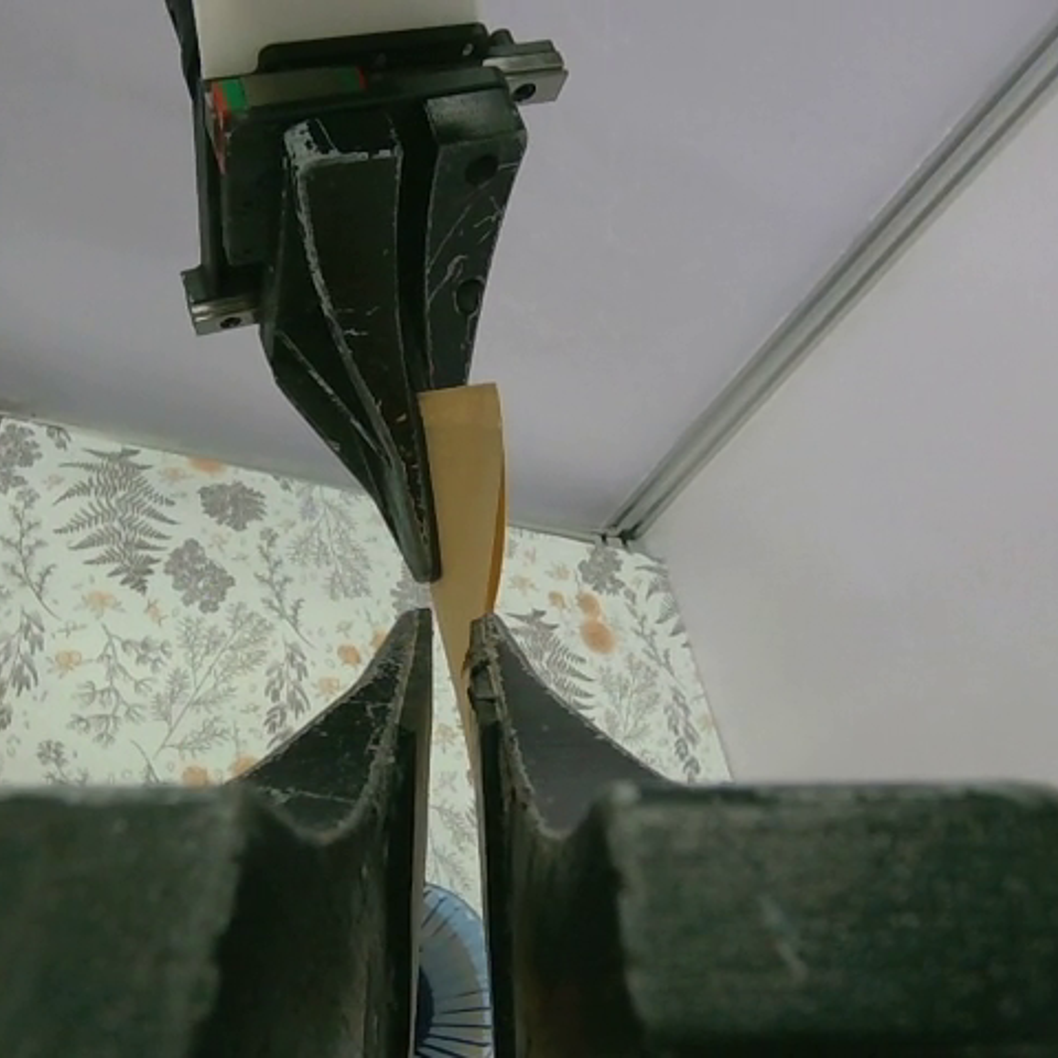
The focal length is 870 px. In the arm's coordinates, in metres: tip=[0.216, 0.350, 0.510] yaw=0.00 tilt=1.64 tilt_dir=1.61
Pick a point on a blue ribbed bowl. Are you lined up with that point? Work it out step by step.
Blue ribbed bowl: at (452, 1023)
Spot straight below the gripper: below the picture
Gap right in the picture ~ 0.159 m
Gap up in the picture ~ 0.027 m
Picture right, in the arm's axes = (cos(yaw), sin(yaw)) = (cos(0.00), sin(0.00)) = (1.000, 0.000)
Picture up, in the arm's axes = (-sin(yaw), cos(yaw)) = (0.000, 1.000)
Move = gap right * picture right + gap up * picture up = 0.159 * (1.000, 0.000) + 0.027 * (0.000, 1.000) = (0.159, 0.027) m
Target = tip + move = (0.216, 0.350) + (0.159, 0.027) = (0.375, 0.377) m
Length of the move = sqrt(0.159**2 + 0.027**2) = 0.161 m
Lined up (within 0.02 m)? 0.161 >= 0.02, so no
